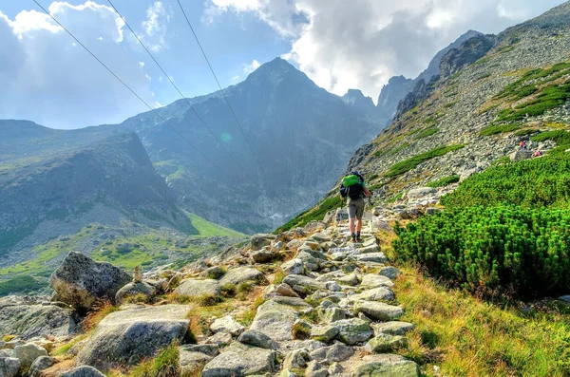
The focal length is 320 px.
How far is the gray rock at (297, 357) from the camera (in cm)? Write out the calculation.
Endpoints: (284, 360), (309, 360)
Physical span ~ 35.7 cm
Span in pixels = 309 - 284 = 25 px
Distance = focal length * physical span / span in pixels = 320 * 35.7 / 25 = 457.0 cm
